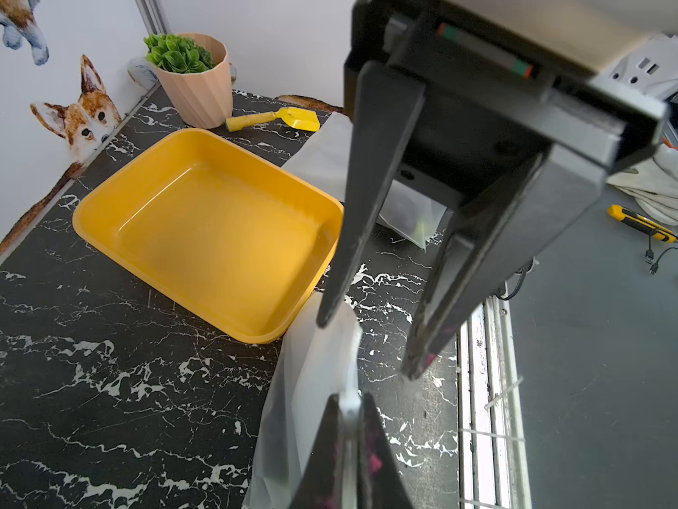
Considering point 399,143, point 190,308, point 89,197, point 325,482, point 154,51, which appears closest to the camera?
point 325,482

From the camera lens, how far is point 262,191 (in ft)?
1.72

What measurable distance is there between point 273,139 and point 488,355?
1.844ft

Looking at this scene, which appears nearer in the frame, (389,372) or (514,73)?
(514,73)

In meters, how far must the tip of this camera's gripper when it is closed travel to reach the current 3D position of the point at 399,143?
0.08

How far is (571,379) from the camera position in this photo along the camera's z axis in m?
0.44

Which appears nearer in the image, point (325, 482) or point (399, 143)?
point (325, 482)

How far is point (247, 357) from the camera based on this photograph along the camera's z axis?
1.351 ft

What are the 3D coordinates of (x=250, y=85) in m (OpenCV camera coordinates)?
(-0.215, -0.389, 0.699)

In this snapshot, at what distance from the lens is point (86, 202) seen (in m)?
0.42

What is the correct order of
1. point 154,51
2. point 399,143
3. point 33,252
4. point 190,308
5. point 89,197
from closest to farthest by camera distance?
point 399,143 → point 190,308 → point 89,197 → point 33,252 → point 154,51

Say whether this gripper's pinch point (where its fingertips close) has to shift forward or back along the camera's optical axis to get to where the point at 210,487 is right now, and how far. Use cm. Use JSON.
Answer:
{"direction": "forward", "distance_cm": 24.7}

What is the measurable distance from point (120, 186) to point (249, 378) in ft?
1.11

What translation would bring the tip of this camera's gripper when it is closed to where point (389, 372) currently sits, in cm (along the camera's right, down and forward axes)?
(7.0, 11.4, 32.3)

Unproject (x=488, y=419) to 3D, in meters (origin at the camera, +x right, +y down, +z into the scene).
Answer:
(0.216, 0.221, 0.404)

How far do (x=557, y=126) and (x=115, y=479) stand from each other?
49.2 cm

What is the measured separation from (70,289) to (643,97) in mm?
603

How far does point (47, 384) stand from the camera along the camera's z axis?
37.6 cm

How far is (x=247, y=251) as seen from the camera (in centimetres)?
48.0

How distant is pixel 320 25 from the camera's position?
1.870 feet

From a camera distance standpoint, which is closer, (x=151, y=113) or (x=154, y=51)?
(x=154, y=51)

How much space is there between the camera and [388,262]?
50.3cm

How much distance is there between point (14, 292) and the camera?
1.393 feet

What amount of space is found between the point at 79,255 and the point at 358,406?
1.816ft

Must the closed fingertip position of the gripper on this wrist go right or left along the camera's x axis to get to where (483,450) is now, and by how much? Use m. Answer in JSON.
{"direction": "right", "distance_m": 0.193}

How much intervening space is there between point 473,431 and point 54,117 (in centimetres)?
80.8

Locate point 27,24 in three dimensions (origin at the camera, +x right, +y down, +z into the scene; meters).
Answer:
(-0.457, -0.317, 0.430)
